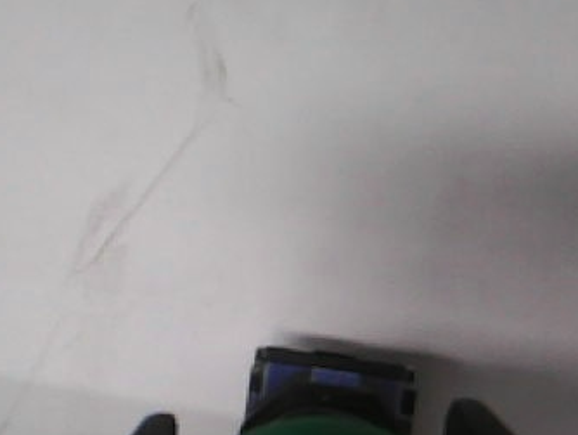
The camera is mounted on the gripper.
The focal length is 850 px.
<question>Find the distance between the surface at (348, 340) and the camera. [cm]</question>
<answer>Estimated at 17.7 centimetres.</answer>
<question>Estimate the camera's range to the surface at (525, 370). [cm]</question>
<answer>Somewhere near 17.4 centimetres.</answer>
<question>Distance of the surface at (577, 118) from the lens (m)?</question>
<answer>Around 0.175 metres.</answer>
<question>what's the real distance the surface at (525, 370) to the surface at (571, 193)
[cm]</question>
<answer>Straight line: 3.8 centimetres.</answer>
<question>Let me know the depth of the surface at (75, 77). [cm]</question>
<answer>I'd say 18.3 centimetres.</answer>
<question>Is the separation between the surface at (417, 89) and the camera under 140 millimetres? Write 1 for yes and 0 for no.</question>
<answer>0</answer>
